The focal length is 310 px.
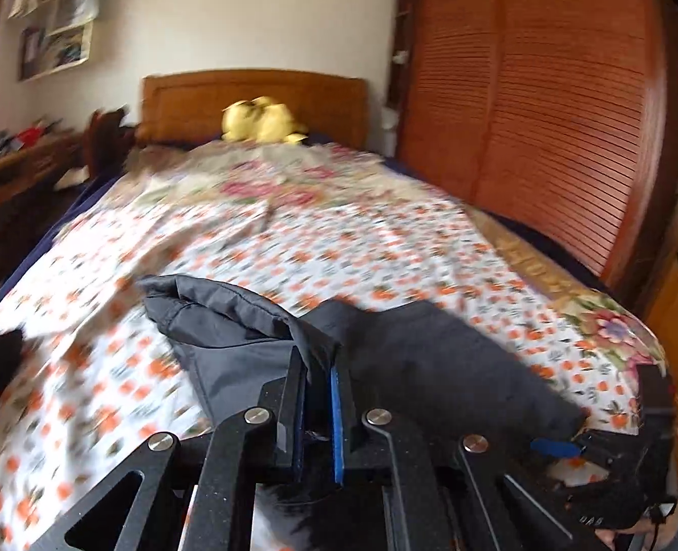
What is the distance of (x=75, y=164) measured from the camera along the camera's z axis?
119.7 cm

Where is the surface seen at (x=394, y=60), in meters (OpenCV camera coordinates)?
(0.387, -1.418, 1.697)

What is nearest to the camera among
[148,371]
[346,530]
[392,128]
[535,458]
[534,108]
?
[346,530]

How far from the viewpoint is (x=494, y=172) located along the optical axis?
1.057 meters

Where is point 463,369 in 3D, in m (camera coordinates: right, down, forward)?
(0.157, 0.116, 0.357)

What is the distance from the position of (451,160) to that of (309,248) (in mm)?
975

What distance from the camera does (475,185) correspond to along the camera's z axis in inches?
46.11

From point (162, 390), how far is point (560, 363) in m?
0.577

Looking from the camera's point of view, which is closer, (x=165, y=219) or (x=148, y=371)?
(x=148, y=371)

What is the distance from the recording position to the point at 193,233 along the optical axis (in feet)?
2.142

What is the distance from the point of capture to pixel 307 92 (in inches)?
66.12

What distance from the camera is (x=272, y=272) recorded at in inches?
22.75

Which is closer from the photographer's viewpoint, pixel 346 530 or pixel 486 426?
pixel 346 530

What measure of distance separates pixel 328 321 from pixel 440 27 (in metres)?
1.591

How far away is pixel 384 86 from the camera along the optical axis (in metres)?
1.854

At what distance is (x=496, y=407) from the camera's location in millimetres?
303

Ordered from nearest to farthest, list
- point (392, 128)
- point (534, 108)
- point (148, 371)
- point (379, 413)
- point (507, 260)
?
point (379, 413) < point (148, 371) < point (507, 260) < point (534, 108) < point (392, 128)

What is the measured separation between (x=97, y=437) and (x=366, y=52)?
7.411ft

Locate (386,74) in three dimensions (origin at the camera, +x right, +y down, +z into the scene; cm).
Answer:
(34.2, -137.2, 180.9)

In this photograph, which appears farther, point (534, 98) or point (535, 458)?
point (534, 98)

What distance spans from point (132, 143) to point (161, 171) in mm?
443

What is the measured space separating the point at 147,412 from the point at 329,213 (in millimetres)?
696

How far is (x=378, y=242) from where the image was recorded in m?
0.737
